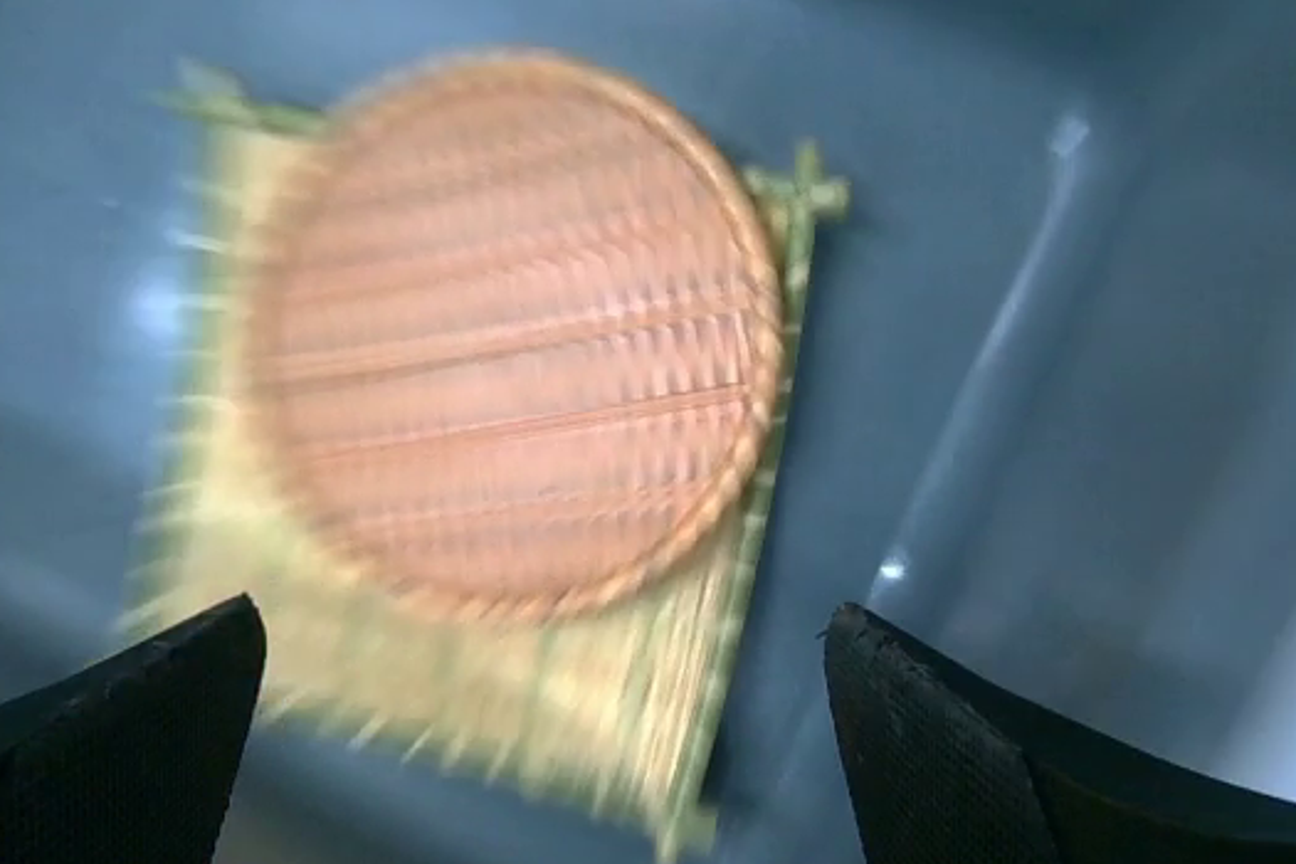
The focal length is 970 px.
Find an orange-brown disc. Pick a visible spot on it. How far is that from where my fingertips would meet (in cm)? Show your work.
Where the fingertips would meet: pixel (541, 618), depth ~ 14.9 cm
Orange-brown disc: pixel (517, 317), depth ~ 31.2 cm
Ahead = object depth - fingertip depth = 31.2 - 14.9 = 16.3 cm
Right of the fingertips ~ -1.4 cm
Down from the fingertips ~ -7.6 cm
Straight-line distance = sqrt(ahead**2 + right**2 + down**2) = sqrt(16.3**2 + (-1.4)**2 + (-7.6)**2) = 18.0 cm
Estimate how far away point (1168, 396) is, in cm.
21.2
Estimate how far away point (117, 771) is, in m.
0.102
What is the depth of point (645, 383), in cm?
30.3
